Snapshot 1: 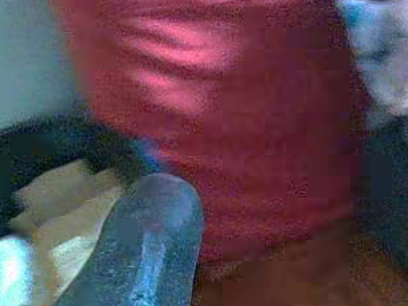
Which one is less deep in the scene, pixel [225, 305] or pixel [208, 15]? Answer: pixel [208, 15]
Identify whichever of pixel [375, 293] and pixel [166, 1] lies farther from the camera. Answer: pixel [375, 293]
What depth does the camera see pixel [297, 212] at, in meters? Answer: 0.820 m
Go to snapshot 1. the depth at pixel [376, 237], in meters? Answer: 0.834 m
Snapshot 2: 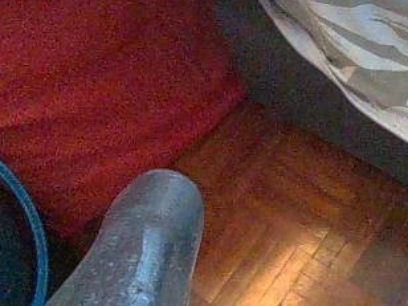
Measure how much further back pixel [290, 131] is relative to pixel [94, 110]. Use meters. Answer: 0.109 m
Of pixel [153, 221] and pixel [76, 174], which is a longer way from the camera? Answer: pixel [76, 174]
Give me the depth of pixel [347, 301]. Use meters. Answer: 0.633 m
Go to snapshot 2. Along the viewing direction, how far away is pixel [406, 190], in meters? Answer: 0.660 m
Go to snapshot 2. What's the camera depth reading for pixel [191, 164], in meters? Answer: 0.759 m
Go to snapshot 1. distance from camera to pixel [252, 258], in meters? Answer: 0.857 m
